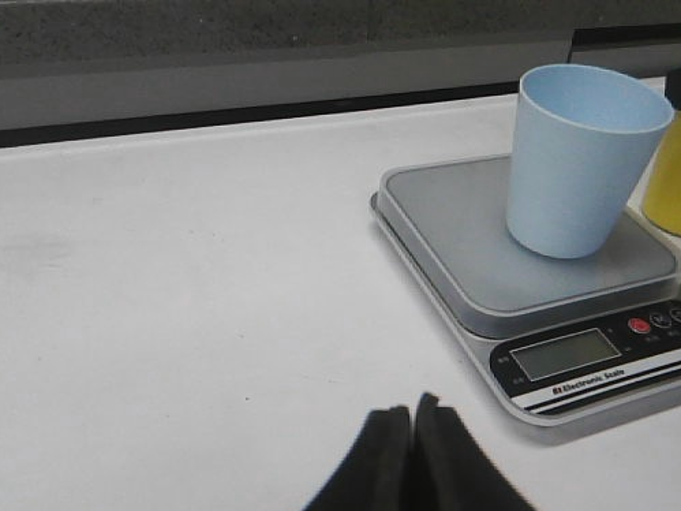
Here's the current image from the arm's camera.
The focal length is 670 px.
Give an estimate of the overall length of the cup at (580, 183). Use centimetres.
About 10.1 centimetres
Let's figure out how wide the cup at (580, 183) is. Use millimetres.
About 68 millimetres
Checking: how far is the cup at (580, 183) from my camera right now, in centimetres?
About 32.9 centimetres
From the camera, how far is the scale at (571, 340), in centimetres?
About 34.6 centimetres
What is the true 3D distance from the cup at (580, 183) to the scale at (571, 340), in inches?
About 3.1 inches
